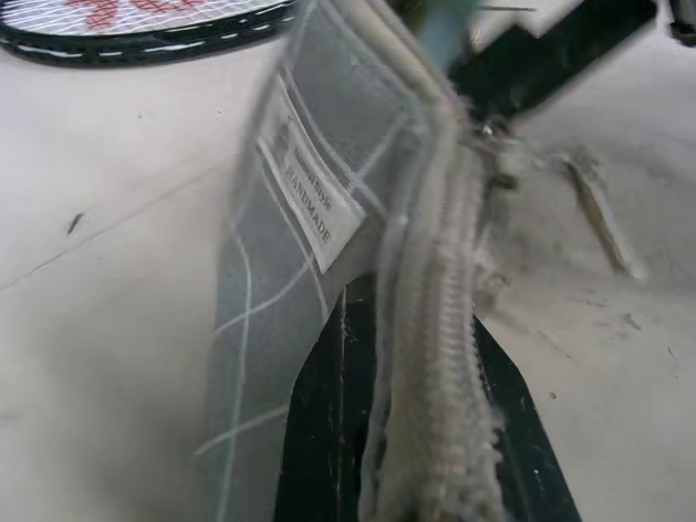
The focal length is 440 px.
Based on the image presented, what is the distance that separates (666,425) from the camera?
142mm

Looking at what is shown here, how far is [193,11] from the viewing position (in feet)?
1.184

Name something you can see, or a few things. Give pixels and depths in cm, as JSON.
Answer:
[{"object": "grid pouch", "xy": [317, 216], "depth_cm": 11.2}]

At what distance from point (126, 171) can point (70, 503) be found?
0.554 ft

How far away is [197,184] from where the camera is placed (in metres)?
0.231

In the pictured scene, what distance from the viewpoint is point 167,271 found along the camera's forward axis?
0.191m

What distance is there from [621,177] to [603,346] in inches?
4.43

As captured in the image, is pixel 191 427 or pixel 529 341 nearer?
pixel 191 427

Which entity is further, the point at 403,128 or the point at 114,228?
the point at 114,228

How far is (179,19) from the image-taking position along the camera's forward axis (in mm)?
350

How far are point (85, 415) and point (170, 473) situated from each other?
1.59 inches

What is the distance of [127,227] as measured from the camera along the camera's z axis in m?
0.211

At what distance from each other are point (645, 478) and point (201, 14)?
40.1 cm

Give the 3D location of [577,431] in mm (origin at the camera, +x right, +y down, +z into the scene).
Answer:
(75, 56, 141)

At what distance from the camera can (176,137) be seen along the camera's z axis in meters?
0.262

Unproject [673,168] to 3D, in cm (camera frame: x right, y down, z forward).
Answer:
(17.7, -5.0, 23.3)

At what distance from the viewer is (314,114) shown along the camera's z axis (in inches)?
4.38

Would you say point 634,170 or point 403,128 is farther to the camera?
point 634,170
